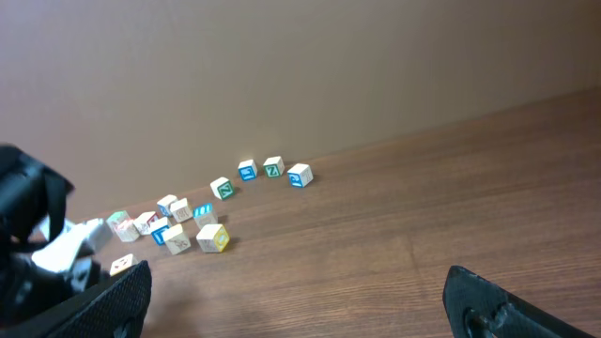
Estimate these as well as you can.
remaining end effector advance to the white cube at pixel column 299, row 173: 40 cm
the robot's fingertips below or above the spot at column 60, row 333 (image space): above
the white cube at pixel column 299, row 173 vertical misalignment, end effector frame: 16 cm down
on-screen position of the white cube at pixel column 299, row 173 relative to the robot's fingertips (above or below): above
